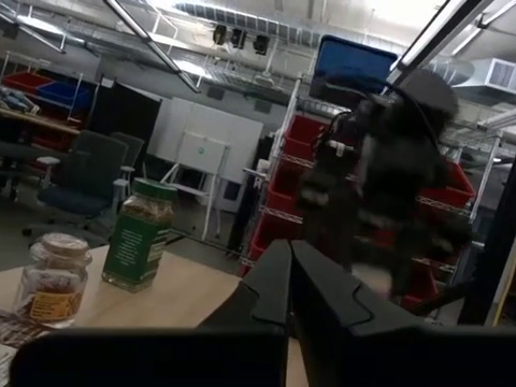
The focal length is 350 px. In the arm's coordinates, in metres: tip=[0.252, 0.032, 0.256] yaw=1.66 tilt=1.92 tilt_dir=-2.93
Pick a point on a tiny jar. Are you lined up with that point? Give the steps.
Tiny jar: pixel (55, 277)
Going straight down, the gripper lands: below the picture
Error right in the picture ~ -0.132 m
Error up in the picture ~ 0.129 m
Picture right, in the arm's axes = (cos(yaw), sin(yaw)) = (cos(1.66), sin(1.66)) = (-0.089, 0.996)
Picture up, in the arm's axes = (-sin(yaw), cos(yaw)) = (-0.996, -0.089)
Move = error right * picture right + error up * picture up = -0.132 * (-0.089, 0.996) + 0.129 * (-0.996, -0.089) = (-0.117, -0.143) m
Goal = tip + move = (0.252, 0.032) + (-0.117, -0.143) = (0.135, -0.111) m
Distance to move = sqrt((-0.117)**2 + (-0.143)**2) = 0.185 m
Lined up (within 0.02 m)? 0.185 >= 0.02, so no
